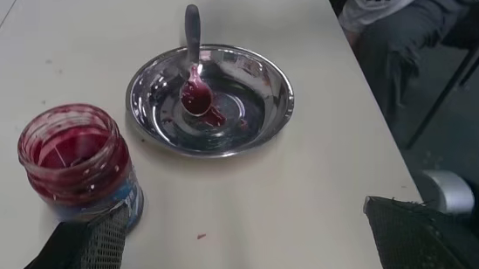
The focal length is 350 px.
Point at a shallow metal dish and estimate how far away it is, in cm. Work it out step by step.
Pixel: (251, 89)
Opposite edges: (126, 101), (293, 101)
Apparent size = 293 - 126 = 167 px
Actual size ≈ 14.1 cm
Distance = focal length × actual size / apparent size = 350 × 14.1 / 167 = 29.6 cm
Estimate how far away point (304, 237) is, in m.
0.24
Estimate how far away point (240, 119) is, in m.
0.31
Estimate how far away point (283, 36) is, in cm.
39.3
